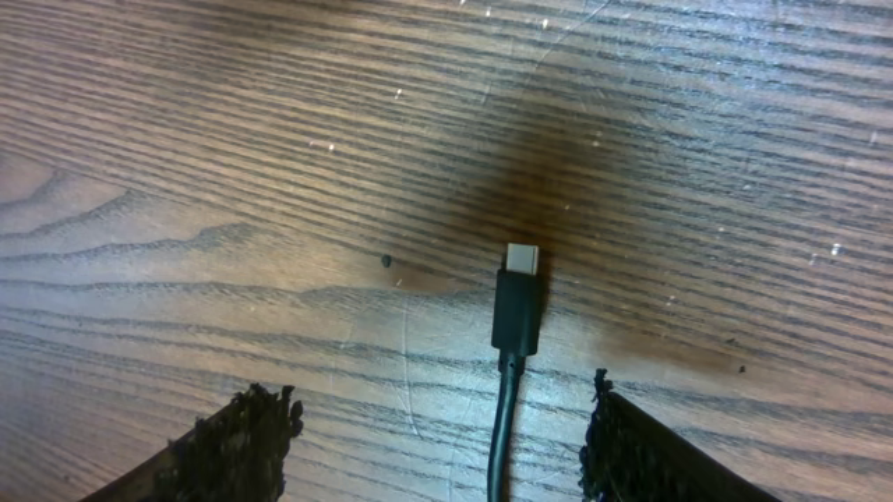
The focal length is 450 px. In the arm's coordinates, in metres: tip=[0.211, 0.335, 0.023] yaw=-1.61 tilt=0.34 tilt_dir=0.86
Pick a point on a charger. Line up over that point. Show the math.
Charger: at (516, 314)
Where the gripper would land: (474, 350)
Error right in the picture ≈ 0.012 m
Error up in the picture ≈ 0.014 m
Picture right, in the arm's axes = (cos(yaw), sin(yaw)) = (cos(-1.61), sin(-1.61)) = (-0.039, -0.999)
Picture up, in the arm's axes = (-sin(yaw), cos(yaw)) = (0.999, -0.039)
Move = error right × picture right + error up × picture up = 0.012 × (-0.039, -0.999) + 0.014 × (0.999, -0.039) = (0.014, -0.013) m
New position = tip + move = (0.211, 0.335) + (0.014, -0.013) = (0.225, 0.322) m
Distance to move = √(0.014² + (-0.013)²) = 0.019 m
Lined up already (within 0.02 m)? 0.019 < 0.02, so yes
